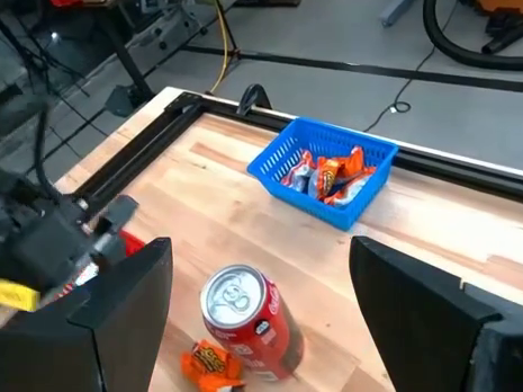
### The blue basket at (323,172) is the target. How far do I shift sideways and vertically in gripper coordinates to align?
9.9 cm to the right, 8.2 cm down

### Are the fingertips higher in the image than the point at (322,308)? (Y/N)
Y

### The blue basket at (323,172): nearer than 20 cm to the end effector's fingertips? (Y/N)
N

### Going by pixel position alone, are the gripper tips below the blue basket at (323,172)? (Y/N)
Y

